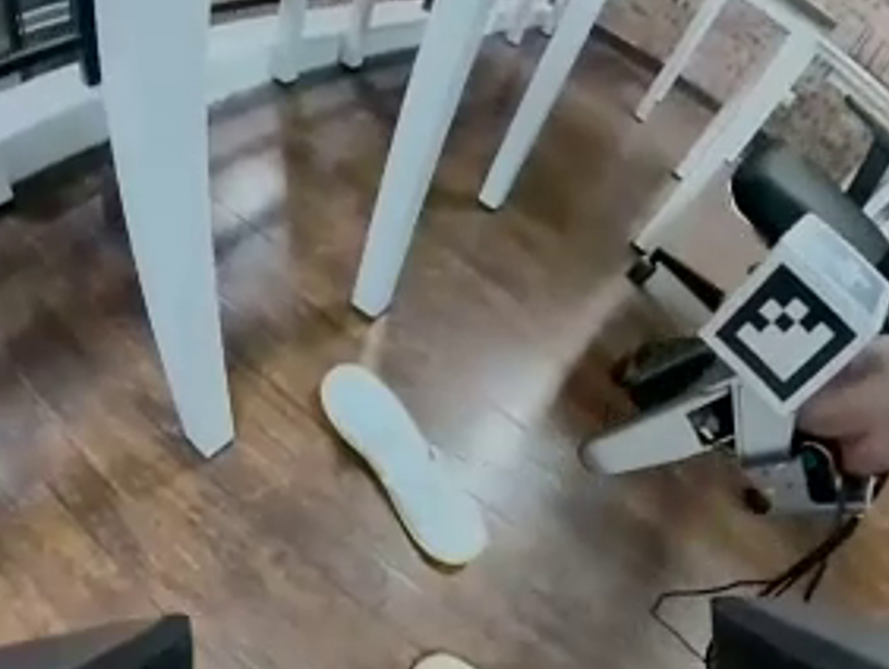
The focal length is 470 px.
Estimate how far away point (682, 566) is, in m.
0.821
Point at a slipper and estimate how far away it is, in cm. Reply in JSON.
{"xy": [401, 465], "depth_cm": 73.0}
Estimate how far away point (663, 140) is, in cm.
203.0
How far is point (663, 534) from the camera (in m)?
0.846
